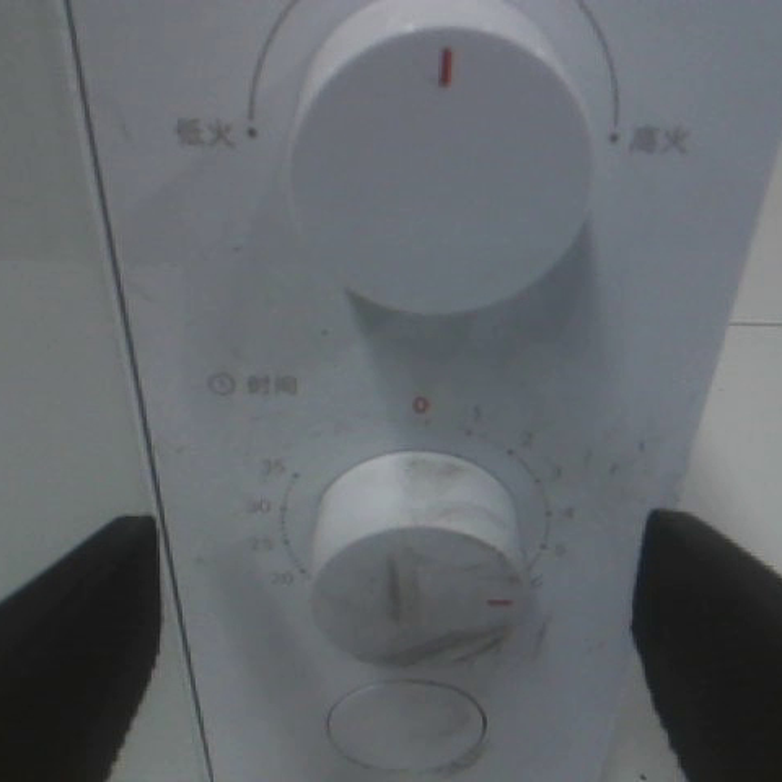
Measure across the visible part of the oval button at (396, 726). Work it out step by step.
Actual span ≈ 3.6 cm
Edges: (329, 726), (484, 726)
Apparent span = 484 - 329 = 155 px
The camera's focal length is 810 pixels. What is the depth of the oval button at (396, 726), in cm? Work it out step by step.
Distance = focal length · actual span / apparent span = 810 · 3.6 / 155 = 18.8 cm
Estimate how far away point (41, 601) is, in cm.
9.0
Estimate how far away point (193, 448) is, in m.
0.143
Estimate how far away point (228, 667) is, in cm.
17.6
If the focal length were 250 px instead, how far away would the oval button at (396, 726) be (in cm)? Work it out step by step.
Distance = focal length · actual span / apparent span = 250 · 3.6 / 155 = 5.8 cm
